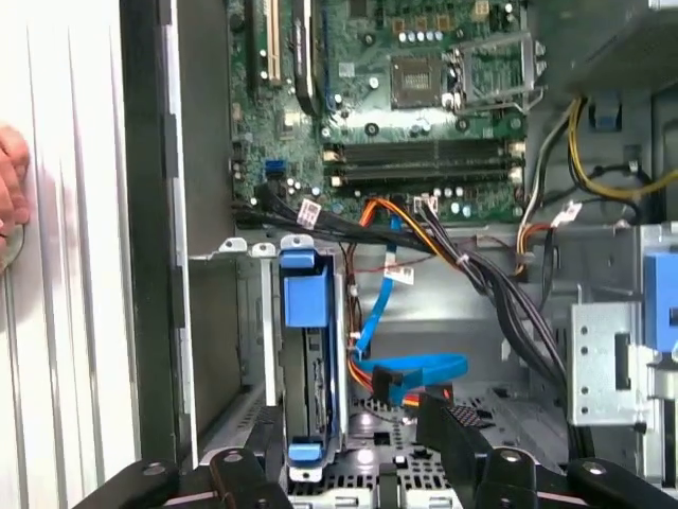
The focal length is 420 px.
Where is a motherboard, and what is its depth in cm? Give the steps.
Position in the image: (394, 100)
Endpoints: (231, 111), (524, 111)
Apparent size = 524 - 231 = 293 px
Actual size ≈ 24.4 cm
Distance from the camera = focal length × actual size / apparent size = 420 × 24.4 / 293 = 35.0 cm
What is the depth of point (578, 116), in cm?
32.5
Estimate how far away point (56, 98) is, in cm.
39.2
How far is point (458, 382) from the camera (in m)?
0.372
